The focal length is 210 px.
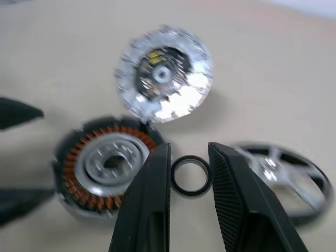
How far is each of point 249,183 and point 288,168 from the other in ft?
0.379

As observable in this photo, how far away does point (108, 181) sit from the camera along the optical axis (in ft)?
0.479

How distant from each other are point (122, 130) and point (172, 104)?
5.0cm

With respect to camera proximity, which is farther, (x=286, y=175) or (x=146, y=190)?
(x=286, y=175)

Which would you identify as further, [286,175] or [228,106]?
[228,106]

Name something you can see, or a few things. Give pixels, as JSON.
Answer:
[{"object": "small dark metal ring", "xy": [192, 175]}]

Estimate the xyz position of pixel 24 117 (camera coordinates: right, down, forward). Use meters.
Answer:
(-0.107, -0.007, 0.156)

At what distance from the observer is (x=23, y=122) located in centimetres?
15.8

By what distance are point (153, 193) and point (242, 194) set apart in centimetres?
2.7

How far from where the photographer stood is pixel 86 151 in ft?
0.531

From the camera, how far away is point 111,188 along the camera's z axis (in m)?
0.144

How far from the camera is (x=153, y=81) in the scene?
0.191 metres

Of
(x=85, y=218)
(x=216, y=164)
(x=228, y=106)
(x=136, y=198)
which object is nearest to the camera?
(x=136, y=198)

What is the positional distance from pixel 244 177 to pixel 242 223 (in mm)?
15

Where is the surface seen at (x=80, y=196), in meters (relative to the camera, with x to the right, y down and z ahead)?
(-0.058, 0.047, 0.139)

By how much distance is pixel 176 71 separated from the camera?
0.611ft

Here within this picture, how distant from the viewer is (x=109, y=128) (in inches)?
7.20

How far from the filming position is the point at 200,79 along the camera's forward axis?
0.580ft
